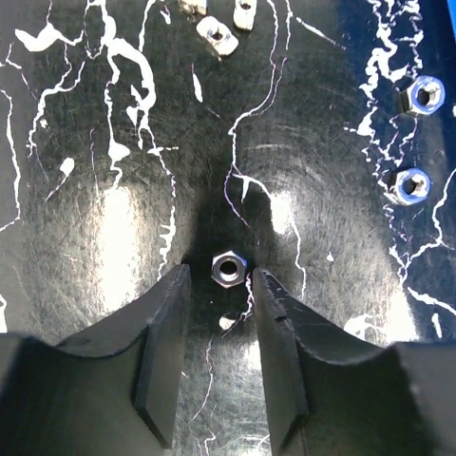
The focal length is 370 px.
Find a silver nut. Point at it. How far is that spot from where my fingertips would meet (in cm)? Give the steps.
Where the fingertips would meet: pixel (220, 279), depth ≈ 14.9 cm
Silver nut: pixel (410, 185), depth ≈ 14.7 cm
Forward = object depth − fingertip depth = 14.7 − 14.9 = -0.2 cm
Right of the fingertips ≈ 7.6 cm
Down from the fingertips ≈ -3.8 cm
Straight-line distance = √(forward² + right² + down²) = √((-0.2)² + 7.6² + (-3.8)²) = 8.5 cm
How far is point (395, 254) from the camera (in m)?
0.153
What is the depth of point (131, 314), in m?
0.093
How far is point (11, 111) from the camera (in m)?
0.141
